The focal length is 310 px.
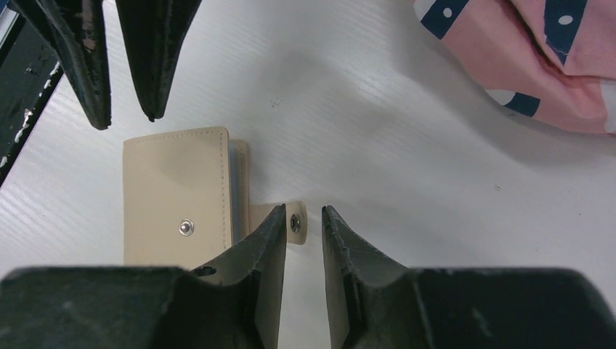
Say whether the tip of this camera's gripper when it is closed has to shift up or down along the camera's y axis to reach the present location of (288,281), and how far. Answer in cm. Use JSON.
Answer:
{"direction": "down", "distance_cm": 4.7}

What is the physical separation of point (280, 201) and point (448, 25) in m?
0.13

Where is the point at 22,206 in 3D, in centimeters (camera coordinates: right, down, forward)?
(-19.5, 2.1, 21.4)

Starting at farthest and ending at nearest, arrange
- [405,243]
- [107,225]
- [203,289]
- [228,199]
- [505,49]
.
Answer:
[107,225] → [405,243] → [228,199] → [505,49] → [203,289]

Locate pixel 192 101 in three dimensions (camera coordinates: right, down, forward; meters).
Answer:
(-0.074, -0.048, 0.203)

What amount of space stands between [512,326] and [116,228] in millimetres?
228

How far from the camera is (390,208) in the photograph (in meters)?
0.18

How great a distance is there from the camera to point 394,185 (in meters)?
0.18

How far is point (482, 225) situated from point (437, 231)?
0.03m

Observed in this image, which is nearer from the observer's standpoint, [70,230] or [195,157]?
[195,157]

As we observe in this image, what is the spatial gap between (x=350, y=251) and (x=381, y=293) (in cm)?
4.7

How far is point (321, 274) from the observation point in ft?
0.61

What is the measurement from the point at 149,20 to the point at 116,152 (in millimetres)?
134

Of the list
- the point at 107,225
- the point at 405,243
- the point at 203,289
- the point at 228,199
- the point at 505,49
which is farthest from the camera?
the point at 107,225

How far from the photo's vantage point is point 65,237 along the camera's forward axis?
8.23 inches

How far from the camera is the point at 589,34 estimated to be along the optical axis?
12.8 centimetres

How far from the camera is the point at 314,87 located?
0.19 m

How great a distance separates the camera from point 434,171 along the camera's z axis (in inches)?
7.16

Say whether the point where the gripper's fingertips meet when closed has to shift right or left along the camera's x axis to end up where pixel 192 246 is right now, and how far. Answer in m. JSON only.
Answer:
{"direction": "left", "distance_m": 0.058}

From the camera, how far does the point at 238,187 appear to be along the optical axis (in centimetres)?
19.4

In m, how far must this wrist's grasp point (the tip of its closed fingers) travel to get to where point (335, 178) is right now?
0.05

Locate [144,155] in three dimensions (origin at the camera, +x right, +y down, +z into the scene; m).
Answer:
(-0.090, -0.011, 0.175)

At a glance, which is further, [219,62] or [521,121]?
[219,62]

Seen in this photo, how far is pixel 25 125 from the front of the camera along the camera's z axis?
21.6 centimetres

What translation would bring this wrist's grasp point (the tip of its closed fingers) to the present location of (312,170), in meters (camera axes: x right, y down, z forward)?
(0.005, -0.020, 0.041)

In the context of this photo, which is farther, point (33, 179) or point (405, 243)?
point (33, 179)

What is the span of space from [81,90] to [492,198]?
0.653 feet
